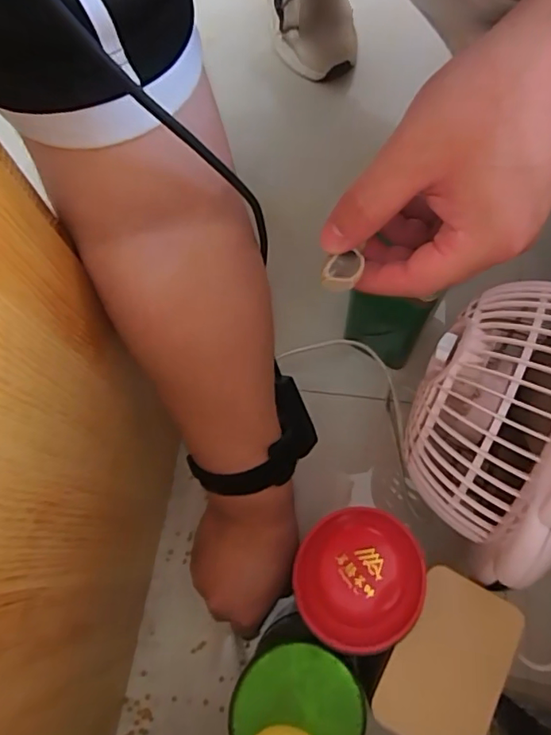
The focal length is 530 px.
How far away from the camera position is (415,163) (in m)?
0.205

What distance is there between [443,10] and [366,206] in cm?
38.9

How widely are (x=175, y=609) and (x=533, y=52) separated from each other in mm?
513

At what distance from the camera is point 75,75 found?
0.218 meters

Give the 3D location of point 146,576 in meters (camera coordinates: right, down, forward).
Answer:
(-0.114, 0.189, 0.518)

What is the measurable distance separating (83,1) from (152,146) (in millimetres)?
64

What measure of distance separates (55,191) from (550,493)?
30.7cm

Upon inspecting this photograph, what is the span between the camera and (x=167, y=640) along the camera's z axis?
51.1cm

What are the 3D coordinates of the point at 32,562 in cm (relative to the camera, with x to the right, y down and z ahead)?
(-12.5, 10.1, 30.3)

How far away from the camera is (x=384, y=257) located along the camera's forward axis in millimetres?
264

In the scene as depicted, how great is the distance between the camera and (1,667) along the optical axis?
292 millimetres

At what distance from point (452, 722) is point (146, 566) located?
0.289 m

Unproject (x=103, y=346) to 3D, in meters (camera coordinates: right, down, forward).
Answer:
(-0.106, -0.015, 0.352)

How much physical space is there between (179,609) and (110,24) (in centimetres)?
47.3

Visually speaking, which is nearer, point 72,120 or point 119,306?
point 72,120

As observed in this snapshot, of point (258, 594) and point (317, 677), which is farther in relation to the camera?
point (258, 594)

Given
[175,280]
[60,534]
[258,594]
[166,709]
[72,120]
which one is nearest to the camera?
[72,120]

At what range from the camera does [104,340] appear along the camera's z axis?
1.157 feet

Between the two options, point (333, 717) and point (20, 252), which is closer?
point (20, 252)

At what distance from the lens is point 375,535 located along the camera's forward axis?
0.340 m

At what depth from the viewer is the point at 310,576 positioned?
337 mm

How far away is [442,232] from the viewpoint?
0.727 feet

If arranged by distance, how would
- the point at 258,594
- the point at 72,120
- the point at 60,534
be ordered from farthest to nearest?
1. the point at 258,594
2. the point at 60,534
3. the point at 72,120
